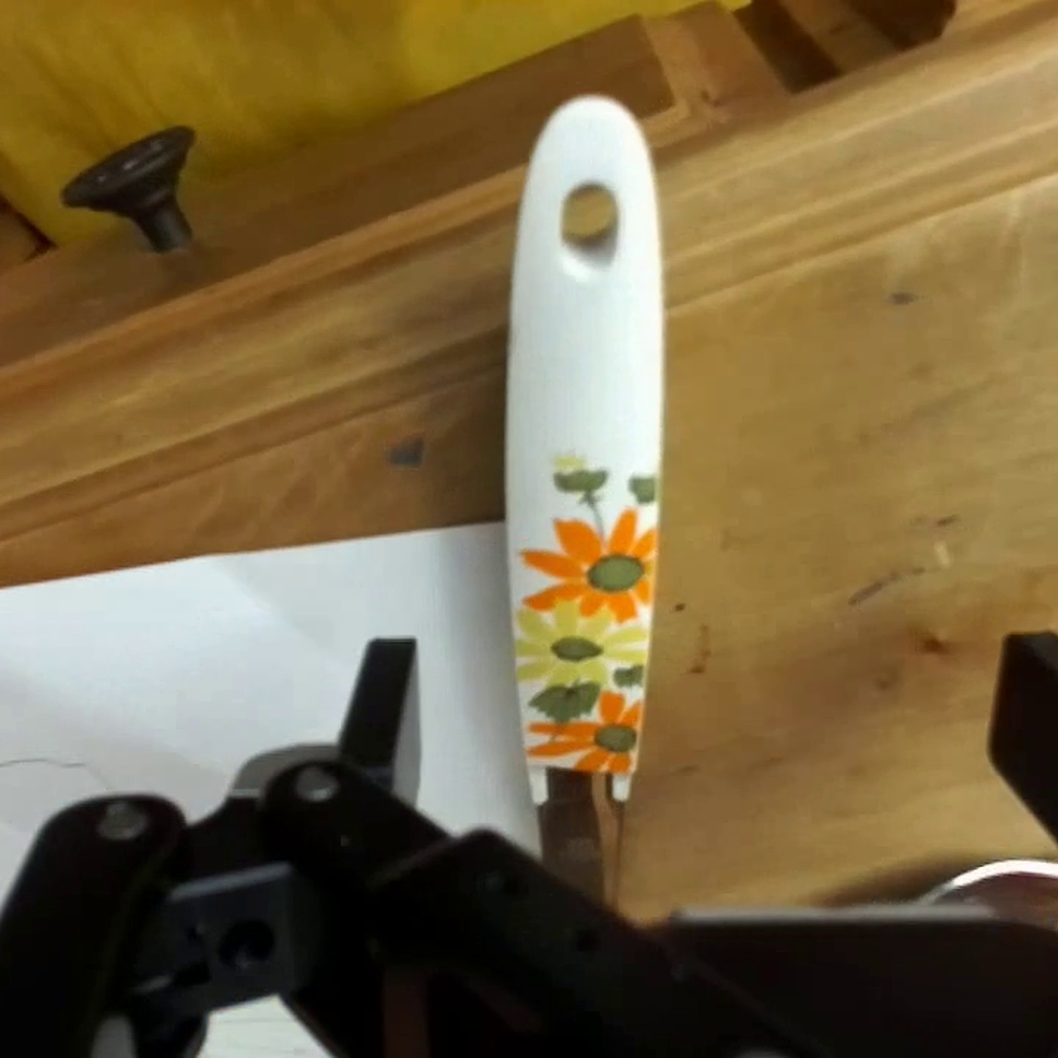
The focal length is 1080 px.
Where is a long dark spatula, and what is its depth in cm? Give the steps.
Pixel: (588, 381)
Opposite edges: (506, 498), (660, 500)
Apparent size = sqrt((660 - 506)^2 + (500 - 498)^2) = 154 px
Real size ≈ 2.1 cm
Distance from the camera = focal length * real size / apparent size = 1080 * 2.1 / 154 = 14.7 cm
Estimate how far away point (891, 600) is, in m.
0.182
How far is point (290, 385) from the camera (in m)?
0.164
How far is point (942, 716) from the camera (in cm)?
19.9
